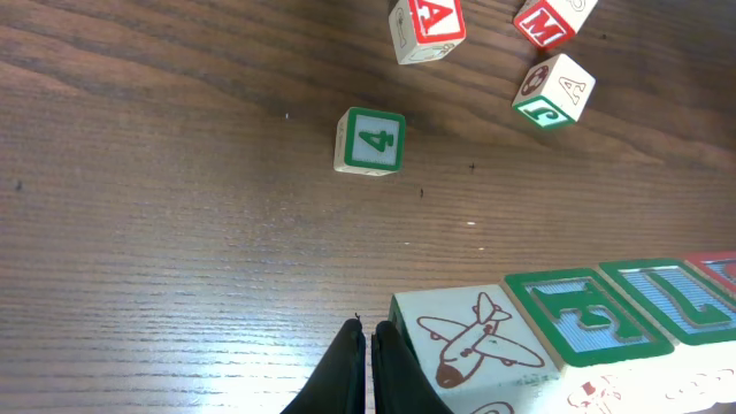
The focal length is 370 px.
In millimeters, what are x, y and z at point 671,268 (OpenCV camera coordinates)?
(83, 17, 102)

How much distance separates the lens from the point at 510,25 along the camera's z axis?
24.1cm

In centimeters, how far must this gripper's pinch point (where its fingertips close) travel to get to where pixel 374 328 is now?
12.8

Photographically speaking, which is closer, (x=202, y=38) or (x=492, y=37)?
(x=202, y=38)

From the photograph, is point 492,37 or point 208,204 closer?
point 208,204

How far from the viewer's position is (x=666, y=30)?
0.907ft

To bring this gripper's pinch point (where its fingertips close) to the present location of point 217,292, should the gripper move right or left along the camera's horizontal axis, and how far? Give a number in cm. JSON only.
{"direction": "left", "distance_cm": 7.9}

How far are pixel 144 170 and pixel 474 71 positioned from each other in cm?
19.7

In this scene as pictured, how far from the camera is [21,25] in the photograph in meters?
0.172

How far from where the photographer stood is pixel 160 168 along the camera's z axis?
0.187 meters

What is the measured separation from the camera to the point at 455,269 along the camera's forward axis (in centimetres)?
23.2

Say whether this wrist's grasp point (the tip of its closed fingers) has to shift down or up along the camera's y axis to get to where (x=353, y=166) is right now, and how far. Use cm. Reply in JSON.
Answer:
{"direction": "up", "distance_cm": 5.4}

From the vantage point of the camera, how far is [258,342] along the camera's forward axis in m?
0.201

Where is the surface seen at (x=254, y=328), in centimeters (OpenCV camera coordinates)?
(-6.2, 6.5, 20.1)

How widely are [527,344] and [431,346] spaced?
0.071 ft

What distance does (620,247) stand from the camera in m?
0.266

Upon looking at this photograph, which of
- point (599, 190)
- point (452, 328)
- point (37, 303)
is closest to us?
point (452, 328)

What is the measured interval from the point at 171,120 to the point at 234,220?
0.195 ft

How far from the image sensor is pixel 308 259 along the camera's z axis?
208 mm

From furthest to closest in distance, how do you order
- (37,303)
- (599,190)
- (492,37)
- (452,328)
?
(599,190), (492,37), (37,303), (452,328)

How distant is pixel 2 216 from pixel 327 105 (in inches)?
6.39

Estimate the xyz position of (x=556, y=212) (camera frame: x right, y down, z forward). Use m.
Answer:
(0.125, 0.003, 0.251)

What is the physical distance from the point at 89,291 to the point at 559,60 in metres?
0.280

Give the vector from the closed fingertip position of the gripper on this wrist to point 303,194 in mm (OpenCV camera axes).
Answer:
(-36, -41, 111)

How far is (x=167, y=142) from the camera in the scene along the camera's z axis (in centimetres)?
18.8

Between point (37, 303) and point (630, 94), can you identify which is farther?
point (630, 94)

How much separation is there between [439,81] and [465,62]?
0.022 metres
